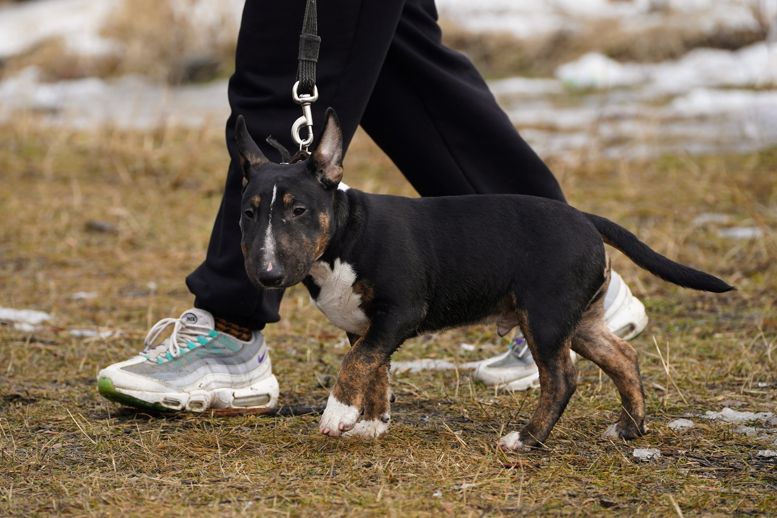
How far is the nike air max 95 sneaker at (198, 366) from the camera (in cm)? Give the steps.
Edges: (97, 382), (278, 382)
Physical size parallel to the image plane ≈ 28.0 cm
Size in the image = 278 - 97 = 181 px
Focal length ≈ 3660 px
Depth = focal length * physical size / size in the image = 3660 * 28.0 / 181 = 566.2 cm
